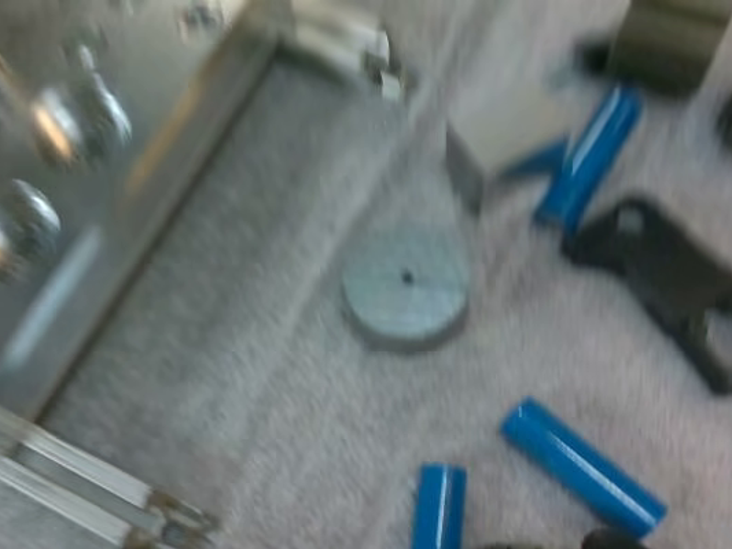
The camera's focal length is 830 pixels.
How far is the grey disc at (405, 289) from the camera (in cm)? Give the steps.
Real span ≈ 4.9 cm
Endpoints: (405, 227), (405, 350)
Span in the image = 350 − 227 = 123 px
Distance = focal length × real span ÷ span in the image = 830 × 4.9 ÷ 123 = 33.1 cm
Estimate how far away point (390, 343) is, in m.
0.332
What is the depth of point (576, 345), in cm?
33.9
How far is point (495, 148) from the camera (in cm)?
32.9
